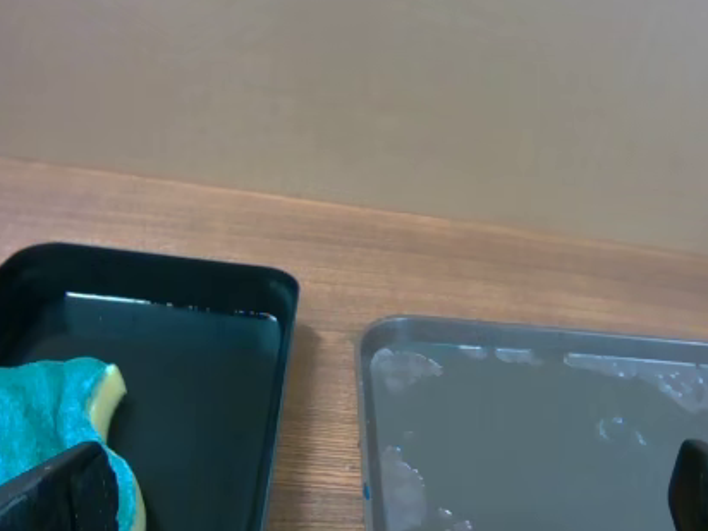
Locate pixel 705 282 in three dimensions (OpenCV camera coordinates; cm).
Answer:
(38.6, 1.9, 58.2)

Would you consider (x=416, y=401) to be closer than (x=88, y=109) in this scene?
Yes

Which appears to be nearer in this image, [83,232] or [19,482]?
[19,482]

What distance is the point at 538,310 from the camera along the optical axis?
485 millimetres

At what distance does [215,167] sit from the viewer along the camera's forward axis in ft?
1.98

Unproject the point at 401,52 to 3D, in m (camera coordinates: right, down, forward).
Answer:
(0.047, -0.206, 0.542)

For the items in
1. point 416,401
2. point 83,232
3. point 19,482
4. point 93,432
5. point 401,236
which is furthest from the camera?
point 401,236

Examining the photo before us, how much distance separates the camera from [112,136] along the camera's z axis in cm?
58.8

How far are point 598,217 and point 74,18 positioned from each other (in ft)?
1.88

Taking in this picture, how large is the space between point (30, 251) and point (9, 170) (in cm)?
24.8

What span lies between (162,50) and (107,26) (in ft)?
0.17

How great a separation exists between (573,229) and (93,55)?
1.749 ft

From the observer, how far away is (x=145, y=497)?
0.905 feet

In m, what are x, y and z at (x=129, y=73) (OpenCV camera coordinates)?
(-0.215, -0.186, 0.556)

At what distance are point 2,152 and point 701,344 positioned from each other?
69.3 centimetres

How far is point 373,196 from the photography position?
61.8cm

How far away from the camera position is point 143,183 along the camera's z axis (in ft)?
1.97

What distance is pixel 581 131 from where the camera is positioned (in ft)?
1.90

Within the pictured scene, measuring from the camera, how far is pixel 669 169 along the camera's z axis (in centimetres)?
59.8

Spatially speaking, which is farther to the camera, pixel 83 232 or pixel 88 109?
pixel 88 109

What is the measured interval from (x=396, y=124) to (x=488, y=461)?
367mm

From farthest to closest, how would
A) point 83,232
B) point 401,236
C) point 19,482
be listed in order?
point 401,236 > point 83,232 > point 19,482

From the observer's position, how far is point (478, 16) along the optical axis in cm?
52.4
